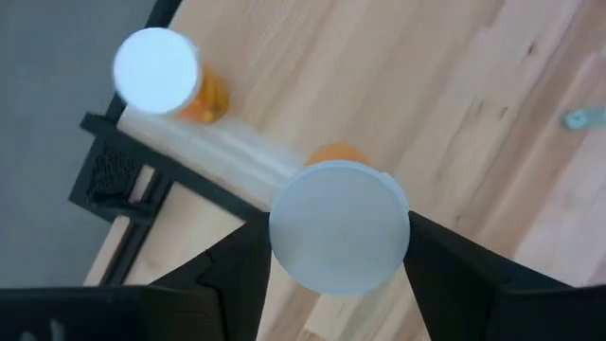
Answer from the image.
The width across the white cap at <156, 69> works out to 4.6 centimeters.
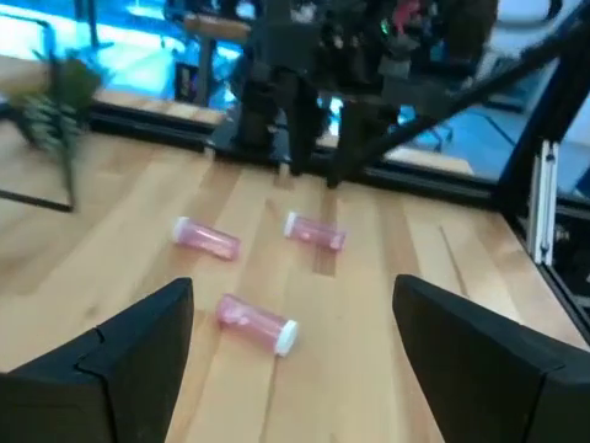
The width across the pink bottle at <262, 326> works out to 2.3 centimeters.
